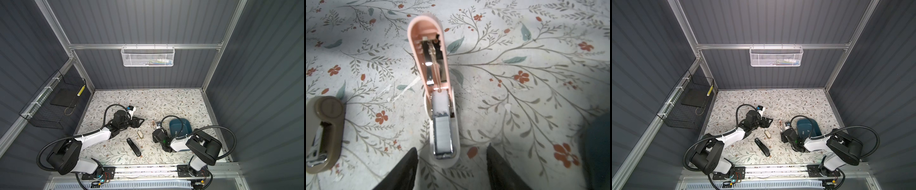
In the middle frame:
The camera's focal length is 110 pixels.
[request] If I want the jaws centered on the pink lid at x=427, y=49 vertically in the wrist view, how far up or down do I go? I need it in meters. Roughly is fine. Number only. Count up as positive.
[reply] 0.08
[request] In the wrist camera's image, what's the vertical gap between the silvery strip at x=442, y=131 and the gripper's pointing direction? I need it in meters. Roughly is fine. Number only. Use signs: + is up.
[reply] 0.02
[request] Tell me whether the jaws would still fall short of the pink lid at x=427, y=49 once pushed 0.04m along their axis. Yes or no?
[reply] no
